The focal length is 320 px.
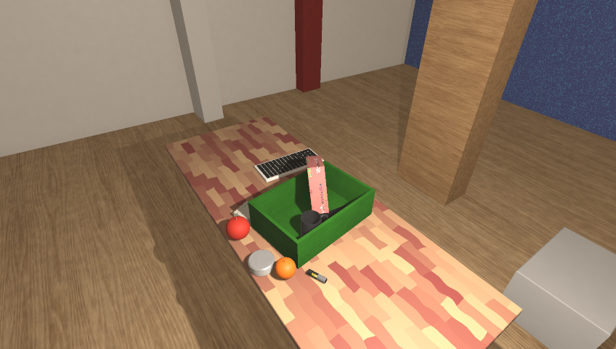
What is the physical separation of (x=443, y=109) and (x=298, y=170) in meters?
1.14

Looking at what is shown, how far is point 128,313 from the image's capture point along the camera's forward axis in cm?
165.3

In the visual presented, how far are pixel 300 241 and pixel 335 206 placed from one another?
0.34 meters

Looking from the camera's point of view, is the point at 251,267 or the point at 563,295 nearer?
the point at 251,267

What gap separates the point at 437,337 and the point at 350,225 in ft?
1.44

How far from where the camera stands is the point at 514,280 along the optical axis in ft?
5.06

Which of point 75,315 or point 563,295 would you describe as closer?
point 563,295

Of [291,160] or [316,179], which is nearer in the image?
[316,179]

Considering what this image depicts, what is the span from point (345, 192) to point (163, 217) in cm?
147.4

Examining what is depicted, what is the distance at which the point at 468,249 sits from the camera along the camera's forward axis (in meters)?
2.00

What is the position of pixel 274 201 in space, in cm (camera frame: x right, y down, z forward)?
(-12.3, 9.9, 121.2)

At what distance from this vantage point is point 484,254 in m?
1.97

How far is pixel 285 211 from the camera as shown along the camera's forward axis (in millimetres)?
1259

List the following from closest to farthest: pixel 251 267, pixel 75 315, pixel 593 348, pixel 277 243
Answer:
pixel 251 267 < pixel 277 243 < pixel 593 348 < pixel 75 315

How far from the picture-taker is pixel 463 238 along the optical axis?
2075 mm

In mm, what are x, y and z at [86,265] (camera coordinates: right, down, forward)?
(-1285, 529, 1887)

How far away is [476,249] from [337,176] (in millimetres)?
1239

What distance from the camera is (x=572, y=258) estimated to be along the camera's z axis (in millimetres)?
1578

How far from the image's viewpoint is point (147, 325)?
5.255 ft

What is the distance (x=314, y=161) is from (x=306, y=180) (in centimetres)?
12.7

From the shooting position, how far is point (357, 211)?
116.1 centimetres

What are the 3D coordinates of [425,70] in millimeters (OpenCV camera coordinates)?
(745, -662, 2064)

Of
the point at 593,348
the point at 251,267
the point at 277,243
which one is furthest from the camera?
the point at 593,348
